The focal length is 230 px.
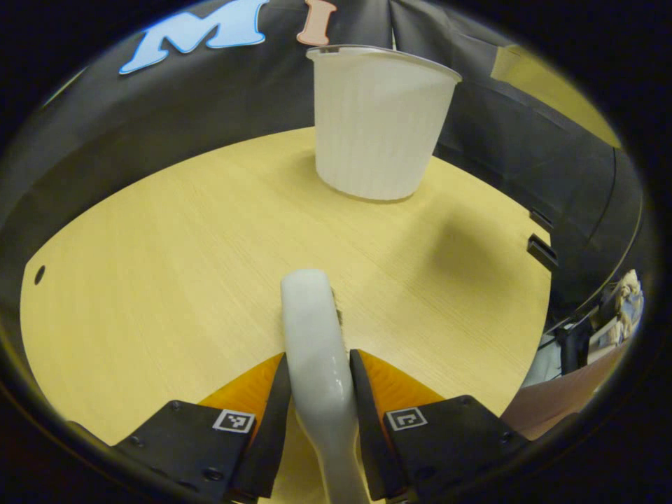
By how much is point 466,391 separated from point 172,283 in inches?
11.34

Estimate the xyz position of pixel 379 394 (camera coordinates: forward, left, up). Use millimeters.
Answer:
(86, -22, -78)

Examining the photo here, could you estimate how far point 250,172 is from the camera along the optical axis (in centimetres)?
30.9

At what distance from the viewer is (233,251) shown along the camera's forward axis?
0.671 ft

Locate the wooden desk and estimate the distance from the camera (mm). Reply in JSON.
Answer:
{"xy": [164, 266], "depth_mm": 183}

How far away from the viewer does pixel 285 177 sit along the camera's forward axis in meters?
0.303

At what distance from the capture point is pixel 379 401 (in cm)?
8.0

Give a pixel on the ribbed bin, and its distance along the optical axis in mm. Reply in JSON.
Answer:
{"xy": [376, 126], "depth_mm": 198}

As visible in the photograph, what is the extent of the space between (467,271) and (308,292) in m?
0.177

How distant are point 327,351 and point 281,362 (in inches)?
1.23

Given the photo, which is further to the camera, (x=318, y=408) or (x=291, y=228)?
(x=291, y=228)

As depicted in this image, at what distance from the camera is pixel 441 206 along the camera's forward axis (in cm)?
29.2

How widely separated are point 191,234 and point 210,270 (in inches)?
2.67

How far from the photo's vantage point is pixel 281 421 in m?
0.066

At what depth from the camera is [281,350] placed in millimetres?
146

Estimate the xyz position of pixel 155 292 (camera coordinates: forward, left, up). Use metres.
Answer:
(0.162, 0.173, -0.044)

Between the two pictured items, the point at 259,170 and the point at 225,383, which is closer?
the point at 225,383

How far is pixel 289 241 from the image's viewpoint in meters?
0.220

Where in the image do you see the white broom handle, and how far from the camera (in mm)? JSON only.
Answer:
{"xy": [315, 336], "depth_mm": 122}
